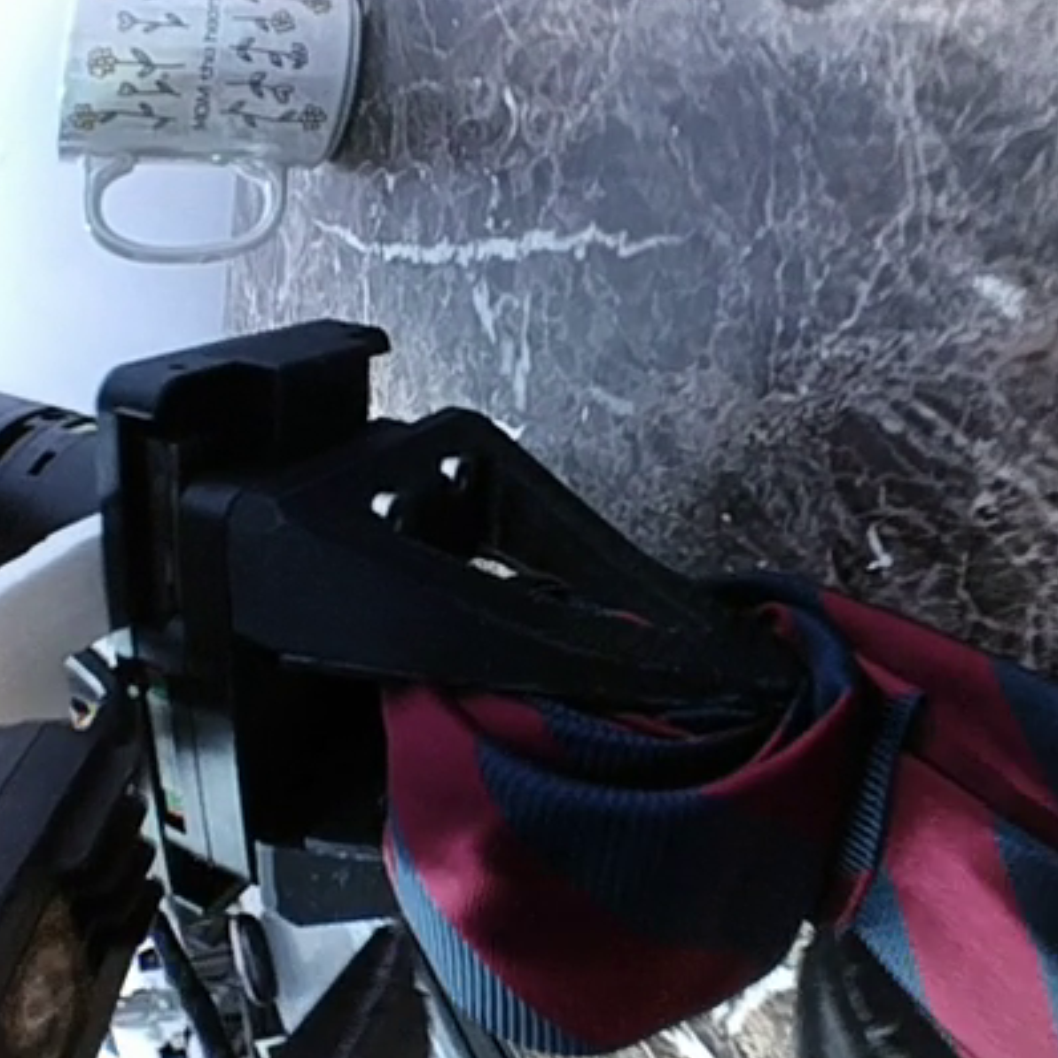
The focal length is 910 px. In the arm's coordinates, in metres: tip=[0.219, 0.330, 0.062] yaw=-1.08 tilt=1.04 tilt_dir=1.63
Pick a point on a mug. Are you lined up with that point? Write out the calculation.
Mug: pixel (198, 62)
Going straight down, the gripper lands at: (611, 971)
Error right in the picture ~ -0.261 m
Error up in the picture ~ 0.207 m
Picture right, in the arm's axes = (cos(yaw), sin(yaw)) = (cos(-1.08), sin(-1.08)) = (0.471, -0.882)
Picture up, in the arm's axes = (-sin(yaw), cos(yaw)) = (0.882, 0.471)
Move = error right * picture right + error up * picture up = -0.261 * (0.471, -0.882) + 0.207 * (0.882, 0.471) = (0.060, 0.328) m
Goal = tip + move = (0.219, 0.330) + (0.060, 0.328) = (0.279, 0.658) m
Length of the move = sqrt(0.060**2 + 0.328**2) = 0.333 m
Lined up (within 0.02 m)? 0.333 >= 0.02, so no
